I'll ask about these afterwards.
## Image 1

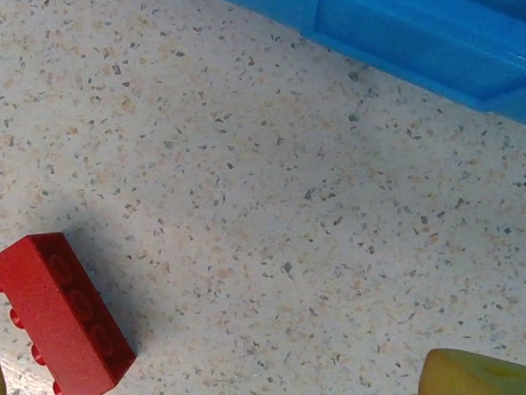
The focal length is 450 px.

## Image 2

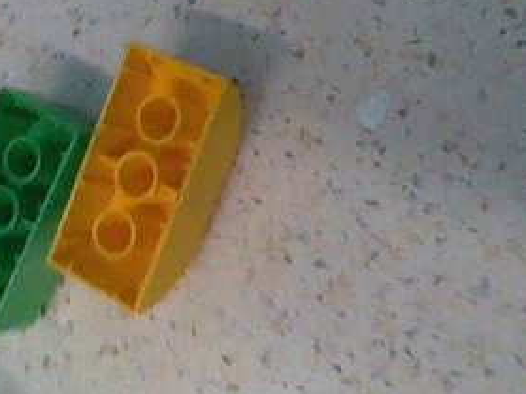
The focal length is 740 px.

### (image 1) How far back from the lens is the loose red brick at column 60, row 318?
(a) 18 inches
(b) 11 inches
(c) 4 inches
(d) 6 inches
d

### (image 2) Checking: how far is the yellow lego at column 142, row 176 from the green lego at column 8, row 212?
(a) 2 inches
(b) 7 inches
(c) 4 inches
a

